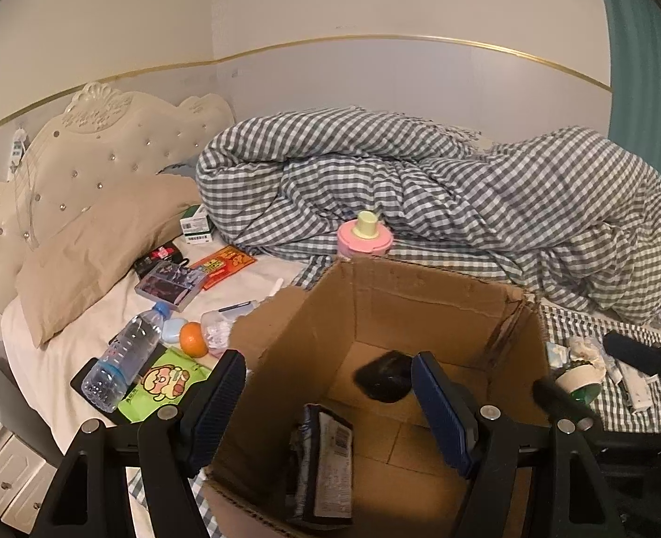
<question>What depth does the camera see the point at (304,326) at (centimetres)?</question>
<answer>The point at (304,326) lies at roughly 27.7 centimetres from the camera.</answer>
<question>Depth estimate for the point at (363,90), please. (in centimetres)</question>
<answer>Along the camera's viewing axis, the point at (363,90) is 115.2 centimetres out.</answer>
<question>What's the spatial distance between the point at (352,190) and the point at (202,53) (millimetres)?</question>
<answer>The estimated distance from the point at (202,53) to the point at (352,190) is 1485 millimetres.</answer>
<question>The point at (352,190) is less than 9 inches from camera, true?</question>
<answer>No.</answer>
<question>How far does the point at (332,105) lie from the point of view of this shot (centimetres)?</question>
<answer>Relative to the camera, the point at (332,105) sits at a depth of 124.9 centimetres.</answer>
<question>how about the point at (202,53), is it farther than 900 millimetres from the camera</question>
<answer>Yes.</answer>
